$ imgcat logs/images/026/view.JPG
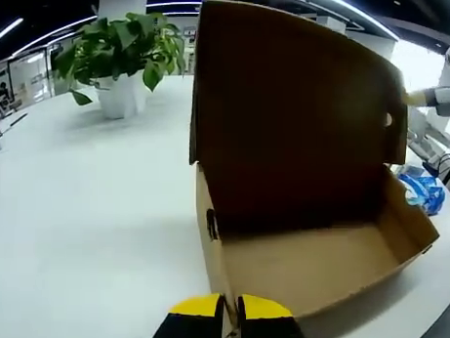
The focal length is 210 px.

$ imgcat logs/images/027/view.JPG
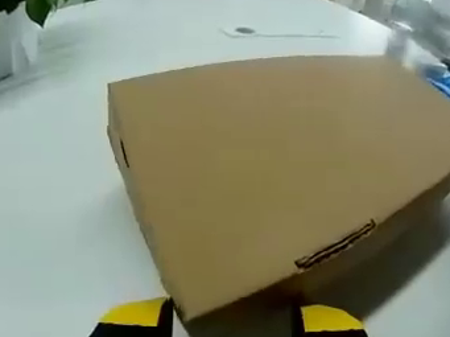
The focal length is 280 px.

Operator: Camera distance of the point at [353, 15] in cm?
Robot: The point at [353, 15] sits about 86.1 centimeters away.
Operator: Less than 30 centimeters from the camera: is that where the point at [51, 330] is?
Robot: Yep
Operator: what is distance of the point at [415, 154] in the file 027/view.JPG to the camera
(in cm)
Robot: Approximately 13.4 centimeters.
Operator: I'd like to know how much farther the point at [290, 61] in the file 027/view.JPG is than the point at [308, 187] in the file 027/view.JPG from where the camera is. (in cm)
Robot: By about 8.4 centimeters.
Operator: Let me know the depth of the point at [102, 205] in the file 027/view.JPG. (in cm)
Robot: It's 21.1 centimeters away.
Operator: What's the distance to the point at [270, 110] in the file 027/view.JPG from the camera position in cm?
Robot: About 14.9 centimeters.
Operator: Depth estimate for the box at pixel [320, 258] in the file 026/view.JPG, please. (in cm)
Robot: Roughly 21.1 centimeters from the viewpoint.
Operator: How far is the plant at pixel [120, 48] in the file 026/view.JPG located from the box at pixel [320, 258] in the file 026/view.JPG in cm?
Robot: About 52.6 centimeters, straight-line.
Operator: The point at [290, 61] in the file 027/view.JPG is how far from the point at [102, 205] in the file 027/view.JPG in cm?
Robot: Around 18.7 centimeters.
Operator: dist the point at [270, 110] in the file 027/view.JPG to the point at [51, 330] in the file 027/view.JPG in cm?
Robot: 19.8 centimeters
